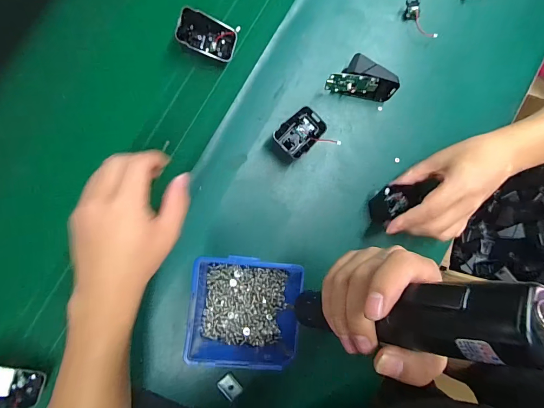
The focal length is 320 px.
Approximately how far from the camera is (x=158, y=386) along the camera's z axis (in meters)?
0.37

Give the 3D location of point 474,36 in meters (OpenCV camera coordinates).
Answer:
(0.291, -0.241, 0.458)

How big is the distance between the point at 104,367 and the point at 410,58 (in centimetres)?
50.6

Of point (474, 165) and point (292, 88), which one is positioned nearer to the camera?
point (474, 165)

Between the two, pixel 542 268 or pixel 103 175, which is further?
pixel 542 268

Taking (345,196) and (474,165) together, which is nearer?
(474,165)

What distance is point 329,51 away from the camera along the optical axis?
42.4 cm

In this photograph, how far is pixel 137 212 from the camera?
26.4 centimetres

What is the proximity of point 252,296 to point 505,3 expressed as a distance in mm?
543

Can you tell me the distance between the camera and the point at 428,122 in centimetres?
44.3

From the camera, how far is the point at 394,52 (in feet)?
1.43

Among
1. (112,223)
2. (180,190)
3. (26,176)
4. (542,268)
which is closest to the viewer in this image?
(112,223)

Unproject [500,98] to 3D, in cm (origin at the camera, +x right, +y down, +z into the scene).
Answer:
(32.8, -15.1, 45.6)

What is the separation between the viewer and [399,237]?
427mm

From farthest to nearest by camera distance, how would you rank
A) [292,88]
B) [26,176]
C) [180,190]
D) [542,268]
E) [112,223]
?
[542,268], [26,176], [292,88], [180,190], [112,223]

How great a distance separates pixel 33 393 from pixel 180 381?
159mm

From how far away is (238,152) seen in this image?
15.91 inches

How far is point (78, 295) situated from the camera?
264mm

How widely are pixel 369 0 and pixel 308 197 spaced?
284 mm

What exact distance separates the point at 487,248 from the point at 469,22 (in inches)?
25.42

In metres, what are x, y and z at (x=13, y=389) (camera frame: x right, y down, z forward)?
(-0.290, 0.208, 0.356)

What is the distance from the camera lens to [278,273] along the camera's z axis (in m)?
0.38

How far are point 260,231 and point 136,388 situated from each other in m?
0.23
